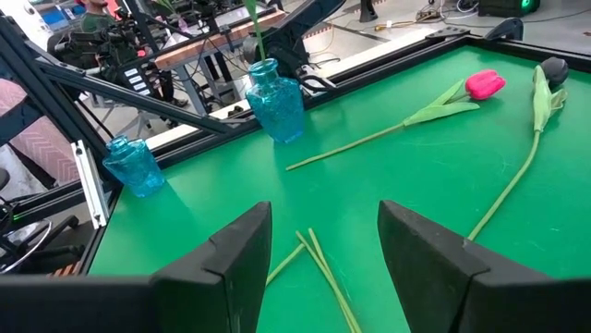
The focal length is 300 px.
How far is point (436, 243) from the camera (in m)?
0.072
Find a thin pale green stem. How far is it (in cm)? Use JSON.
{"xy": [483, 222], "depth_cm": 27.2}
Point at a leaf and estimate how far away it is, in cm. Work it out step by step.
Pixel: (431, 112)
Edges: (404, 119), (473, 103)
Apparent size = √((473 − 404)² + (119 − 103)²) = 71 px
Actual size ≈ 9.4 cm
Distance from the camera = focal length × actual size / apparent size = 300 × 9.4 / 71 = 39.7 cm
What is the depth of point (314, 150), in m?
0.455
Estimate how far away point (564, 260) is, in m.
0.231
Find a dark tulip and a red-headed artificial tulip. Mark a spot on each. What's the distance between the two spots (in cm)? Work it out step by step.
Dark tulip: at (555, 66), depth ≈ 38.2 cm
Red-headed artificial tulip: at (485, 82), depth ≈ 41.0 cm
Offset in the image plane ≈ 7.4 cm
Depth offset = 41.0 − 38.2 = 2.8 cm
Straight-line distance = √(offset in the image plane² + depth offset²) = √(7.4² + 2.8²) = 7.9 cm
